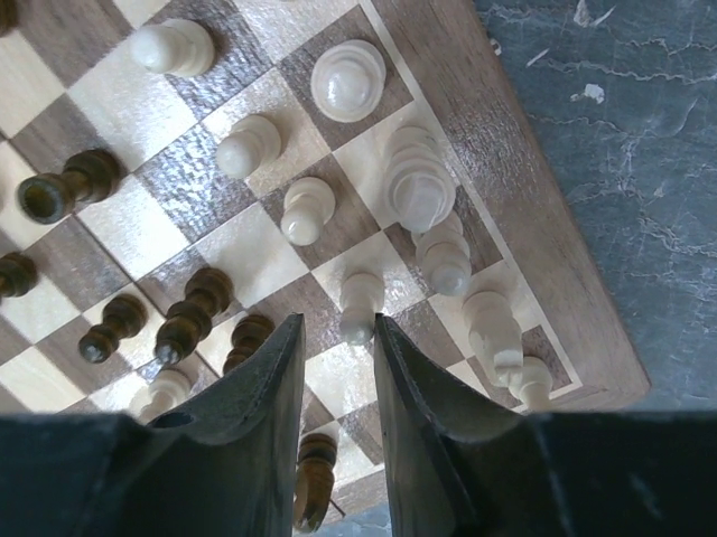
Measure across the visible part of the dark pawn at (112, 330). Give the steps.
Real size ≈ 2.8 cm
Endpoints: (87, 361), (138, 300)
Apparent size = √((138 - 87)² + (361 - 300)²) = 80 px
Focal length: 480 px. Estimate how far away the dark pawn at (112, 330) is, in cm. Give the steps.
Distance = focal length × real size / apparent size = 480 × 2.8 / 80 = 16.8 cm
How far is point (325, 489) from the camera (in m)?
0.18
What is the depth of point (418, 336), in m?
0.18
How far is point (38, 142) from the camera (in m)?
0.16
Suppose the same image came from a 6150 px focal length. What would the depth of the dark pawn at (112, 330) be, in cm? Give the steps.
Distance = focal length × real size / apparent size = 6150 × 2.8 / 80 = 215.2 cm
